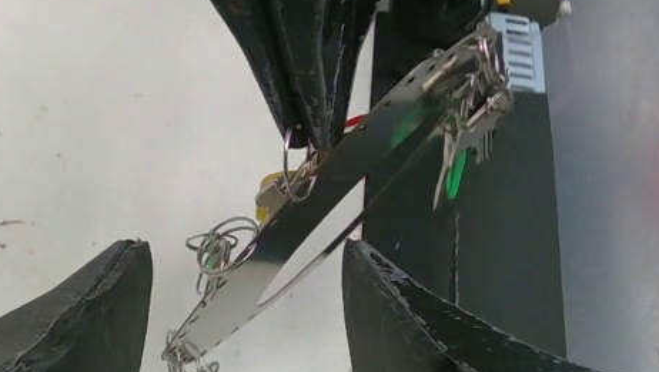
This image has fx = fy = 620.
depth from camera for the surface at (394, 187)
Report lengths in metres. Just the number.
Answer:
0.429
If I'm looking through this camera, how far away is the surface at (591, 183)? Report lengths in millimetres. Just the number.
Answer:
450
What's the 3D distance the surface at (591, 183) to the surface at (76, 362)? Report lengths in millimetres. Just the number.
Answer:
424
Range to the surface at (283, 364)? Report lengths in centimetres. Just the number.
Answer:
37.3
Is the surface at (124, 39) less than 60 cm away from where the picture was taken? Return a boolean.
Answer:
true
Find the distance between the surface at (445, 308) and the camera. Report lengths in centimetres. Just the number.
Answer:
10.2
